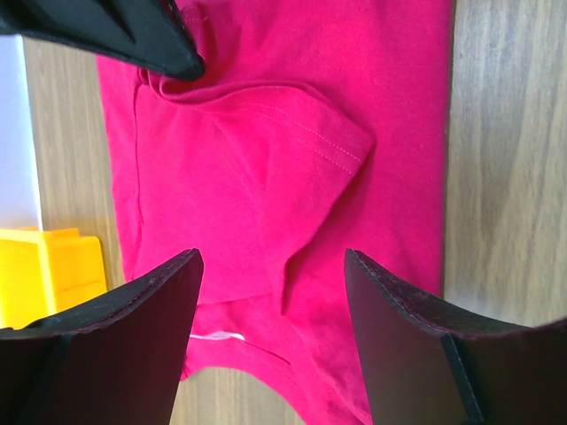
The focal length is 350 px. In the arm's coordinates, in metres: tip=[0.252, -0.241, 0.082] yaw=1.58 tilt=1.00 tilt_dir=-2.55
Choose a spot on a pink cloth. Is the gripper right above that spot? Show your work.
Pink cloth: at (299, 155)
Going straight down, the gripper lands at: (342, 237)
Offset right in the picture ≈ -0.016 m
Offset up in the picture ≈ 0.045 m
Picture right, in the arm's axes = (cos(yaw), sin(yaw)) = (cos(1.58), sin(1.58)) = (-0.009, 1.000)
Picture up, in the arm's axes = (-sin(yaw), cos(yaw)) = (-1.000, -0.009)
Move = offset right · picture right + offset up · picture up = -0.016 · (-0.009, 1.000) + 0.045 · (-1.000, -0.009) = (-0.045, -0.016) m
Target = tip + move = (0.252, -0.241) + (-0.045, -0.016) = (0.207, -0.257) m
Length of the move = √((-0.045)² + (-0.016)²) = 0.048 m
Lined up (within 0.02 m)? 0.048 ≥ 0.02, so no
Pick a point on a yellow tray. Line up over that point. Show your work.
Yellow tray: at (51, 270)
Going straight down, the gripper lands at: (342, 237)
Offset right in the picture ≈ -0.303 m
Offset up in the picture ≈ -0.057 m
Picture right, in the arm's axes = (cos(yaw), sin(yaw)) = (cos(1.58), sin(1.58)) = (-0.009, 1.000)
Picture up, in the arm's axes = (-sin(yaw), cos(yaw)) = (-1.000, -0.009)
Move = offset right · picture right + offset up · picture up = -0.303 · (-0.009, 1.000) + (-0.057) · (-1.000, -0.009) = (0.060, -0.302) m
Target = tip + move = (0.252, -0.241) + (0.060, -0.302) = (0.312, -0.543) m
Length of the move = √(0.060² + (-0.302)²) = 0.308 m
Lined up to begin with (within 0.02 m)? 0.308 ≥ 0.02, so no
